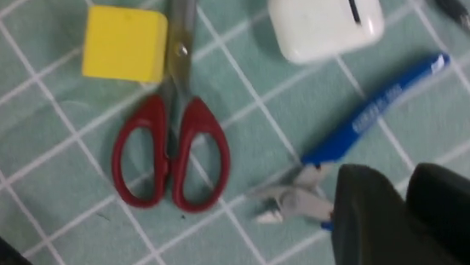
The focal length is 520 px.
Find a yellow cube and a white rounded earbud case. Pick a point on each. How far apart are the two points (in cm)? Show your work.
Yellow cube: pixel (125, 44), depth ≈ 24.8 cm
White rounded earbud case: pixel (325, 13), depth ≈ 25.4 cm
Gap in the image plane ≈ 9.9 cm
Depth gap = 25.4 - 24.8 = 0.6 cm
Total distance = √(gap in the image plane² + depth gap²) = √(9.9² + 0.6²) = 9.9 cm
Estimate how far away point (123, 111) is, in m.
0.286
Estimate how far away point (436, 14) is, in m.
0.275
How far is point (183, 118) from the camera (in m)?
0.277
